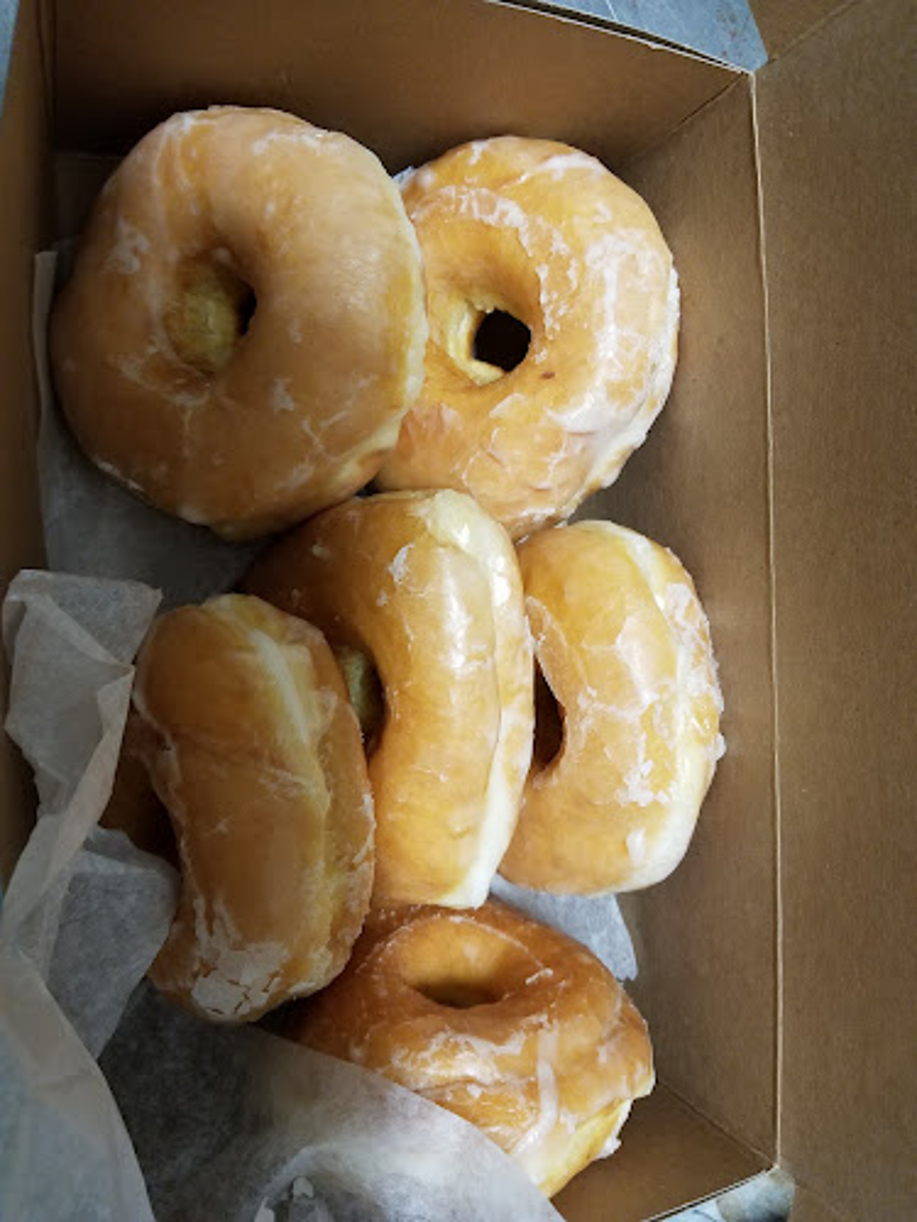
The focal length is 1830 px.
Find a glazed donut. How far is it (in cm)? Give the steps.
Position in the image: (204, 333)
Endpoints: (218, 529), (272, 113)
Apparent size = sqrt((272 - 218)^2 + (529 - 113)^2) = 419 px
Real size: about 9.3 cm
Depth = focal length * real size / apparent size = 1830 * 9.3 / 419 = 40.6 cm
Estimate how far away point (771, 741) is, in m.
0.413
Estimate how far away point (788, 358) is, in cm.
40.9
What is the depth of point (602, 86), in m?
0.427
